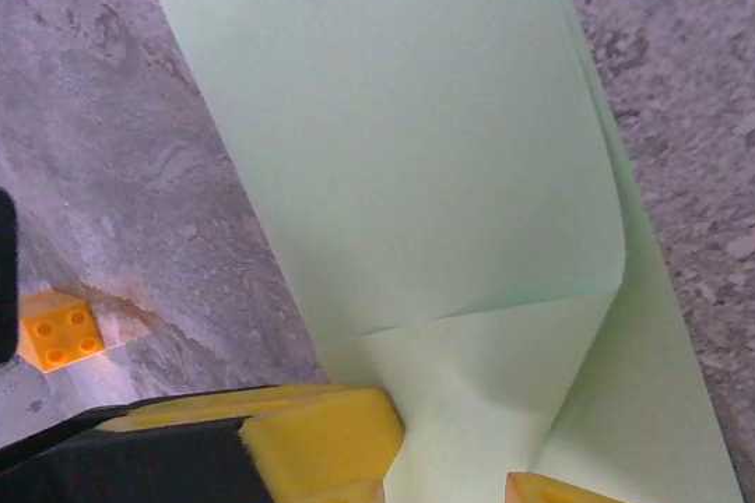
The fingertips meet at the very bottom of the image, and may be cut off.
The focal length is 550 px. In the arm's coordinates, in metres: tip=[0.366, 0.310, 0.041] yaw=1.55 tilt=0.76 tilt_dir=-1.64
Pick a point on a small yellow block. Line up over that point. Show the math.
Small yellow block: pixel (58, 329)
Where the gripper would land: (525, 439)
Offset right in the image ≈ -0.290 m
Offset up in the image ≈ -0.061 m (measured parallel to the ground, though from here the point appears above the landing spot)
Image right, in the arm's axes = (cos(yaw), sin(yaw)) = (cos(1.55), sin(1.55)) = (0.021, 1.000)
Image up, in the arm's axes = (-sin(yaw), cos(yaw)) = (-1.000, 0.021)
Move = offset right × image right + offset up × image up = -0.290 × (0.021, 1.000) + (-0.061) × (-1.000, 0.021) = (0.055, -0.291) m
Target = tip + move = (0.366, 0.310) + (0.055, -0.291) = (0.421, 0.019) m
Distance to move = √(0.055² + (-0.291)²) = 0.296 m
Lined up already (within 0.02 m)? 0.296 ≥ 0.02, so no
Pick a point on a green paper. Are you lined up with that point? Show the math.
Green paper: pixel (403, 109)
Where the gripper would land: (525, 439)
Offset right in the image ≈ -0.028 m
Offset up in the image ≈ 0.061 m
Image right, in the arm's axes = (cos(yaw), sin(yaw)) = (cos(1.55), sin(1.55)) = (0.021, 1.000)
Image up, in the arm's axes = (-sin(yaw), cos(yaw)) = (-1.000, 0.021)
Move = offset right × image right + offset up × image up = -0.028 × (0.021, 1.000) + 0.061 × (-1.000, 0.021) = (-0.062, -0.027) m
Target = tip + move = (0.366, 0.310) + (-0.062, -0.027) = (0.304, 0.283) m
Distance to move = √((-0.062)² + (-0.027)²) = 0.068 m
Lined up (within 0.02 m)? 0.068 ≥ 0.02, so no
